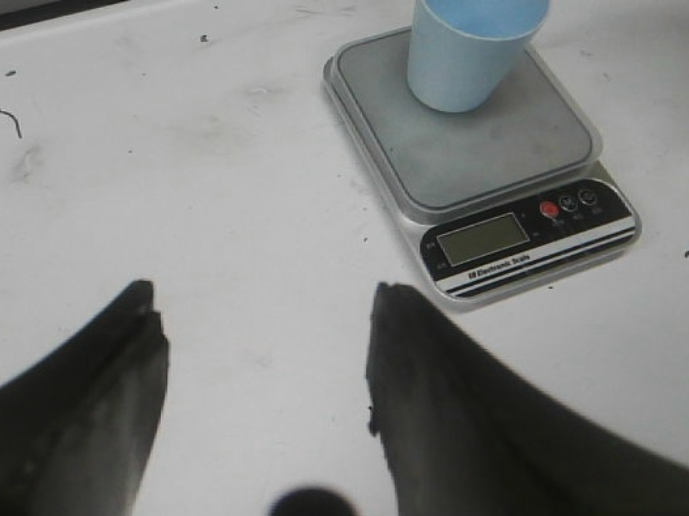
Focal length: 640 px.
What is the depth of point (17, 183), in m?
0.43
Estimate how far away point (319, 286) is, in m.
0.40
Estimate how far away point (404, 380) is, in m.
0.10
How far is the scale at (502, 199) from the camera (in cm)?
44.6
